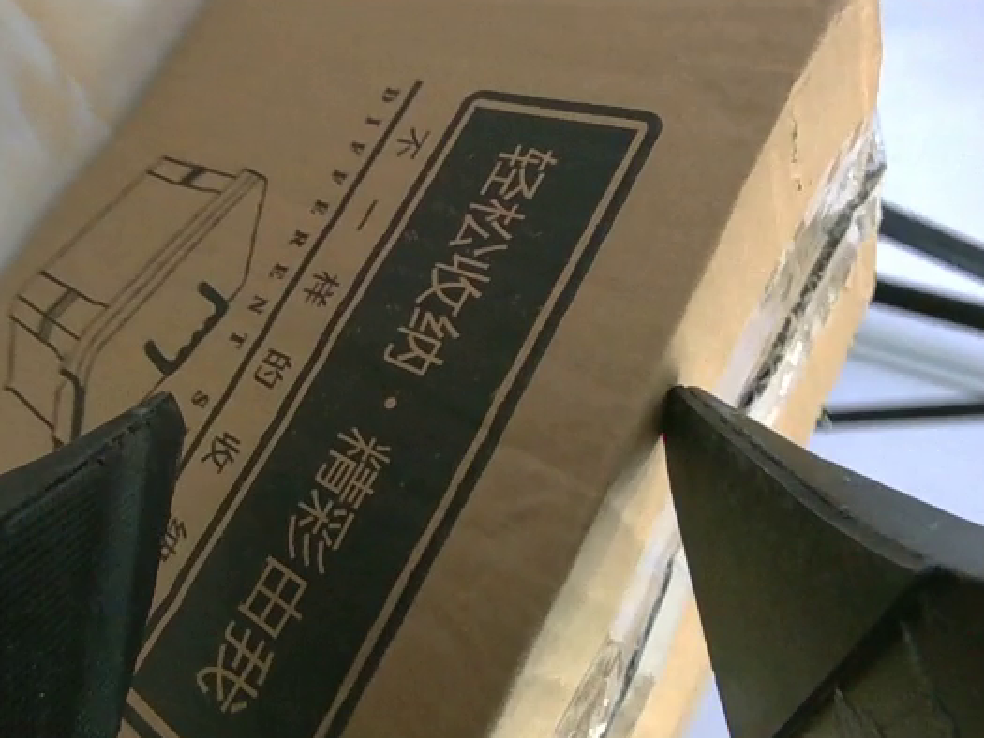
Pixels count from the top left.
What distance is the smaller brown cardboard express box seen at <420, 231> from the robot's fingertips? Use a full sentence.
The smaller brown cardboard express box seen at <420, 231> lies roughly 4 centimeters from the fingertips.
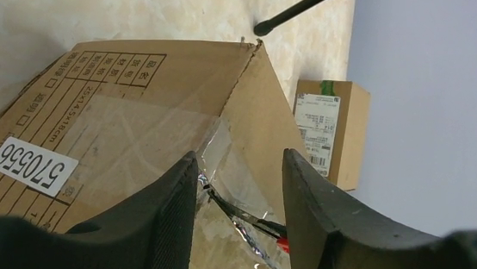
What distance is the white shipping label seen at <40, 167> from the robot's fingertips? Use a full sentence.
The white shipping label seen at <40, 167> lies roughly 12 centimeters from the fingertips.
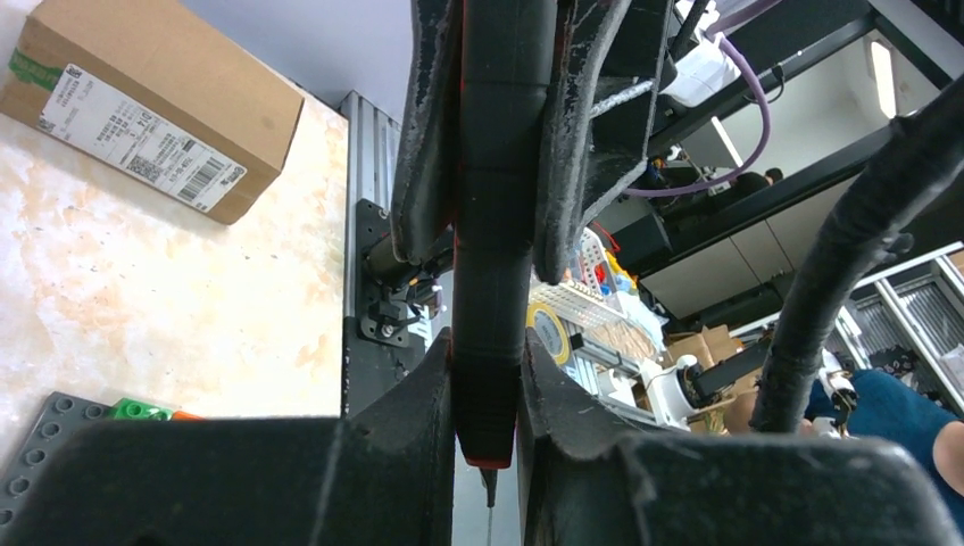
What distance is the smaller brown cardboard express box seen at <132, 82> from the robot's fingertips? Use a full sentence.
The smaller brown cardboard express box seen at <132, 82> lies roughly 36 centimeters from the fingertips.
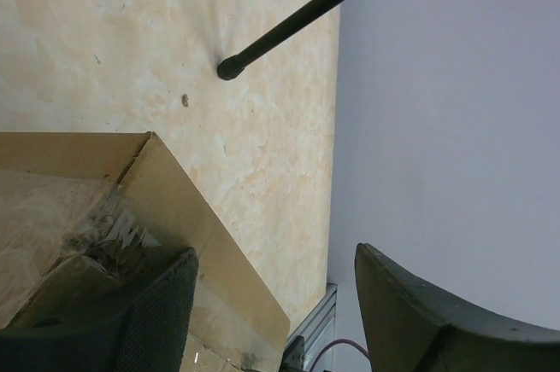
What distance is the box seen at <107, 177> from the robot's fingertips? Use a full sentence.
The box seen at <107, 177> lies roughly 7 centimeters from the fingertips.
